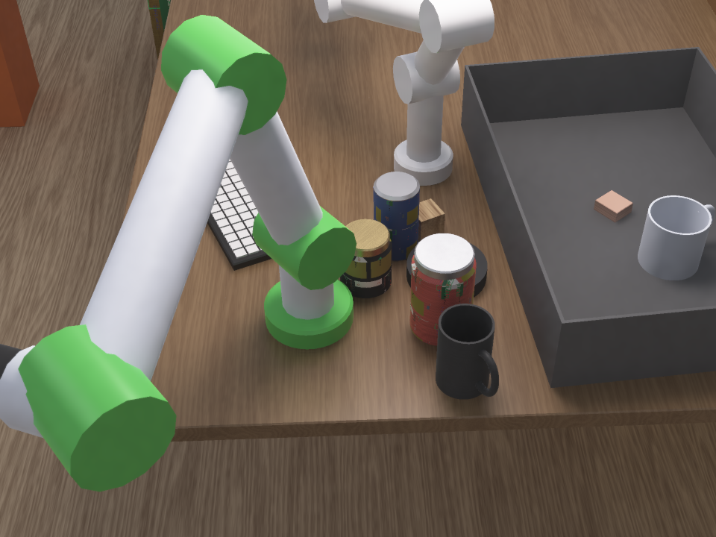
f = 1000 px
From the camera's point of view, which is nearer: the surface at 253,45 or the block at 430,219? The surface at 253,45.
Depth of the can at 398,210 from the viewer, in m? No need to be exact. 1.4 m.
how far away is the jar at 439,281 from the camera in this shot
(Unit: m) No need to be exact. 1.3 m.
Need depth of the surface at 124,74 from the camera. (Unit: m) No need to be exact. 3.1 m.
